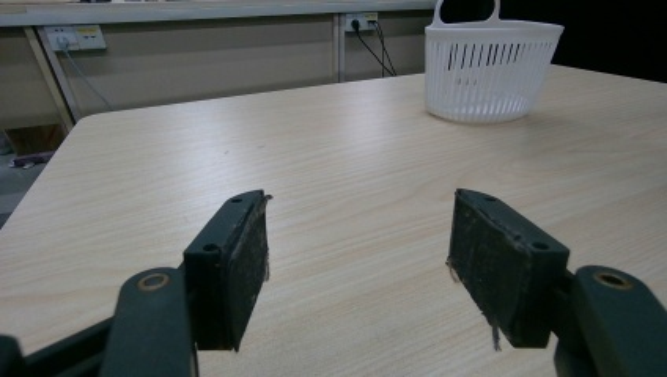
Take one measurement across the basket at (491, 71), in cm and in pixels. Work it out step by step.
True size ≈ 13.3 cm
Edge pixels: (425, 42), (539, 86)
Apparent size = √((539 - 425)² + (86 - 42)²) = 122 px
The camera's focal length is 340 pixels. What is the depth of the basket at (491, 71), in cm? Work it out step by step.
Depth = focal length · true size / apparent size = 340 · 13.3 / 122 = 37.1 cm
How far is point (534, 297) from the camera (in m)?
0.071
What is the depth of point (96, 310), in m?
0.173
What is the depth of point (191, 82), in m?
1.481
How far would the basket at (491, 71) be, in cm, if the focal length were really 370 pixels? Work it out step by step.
Depth = focal length · true size / apparent size = 370 · 13.3 / 122 = 40.3 cm
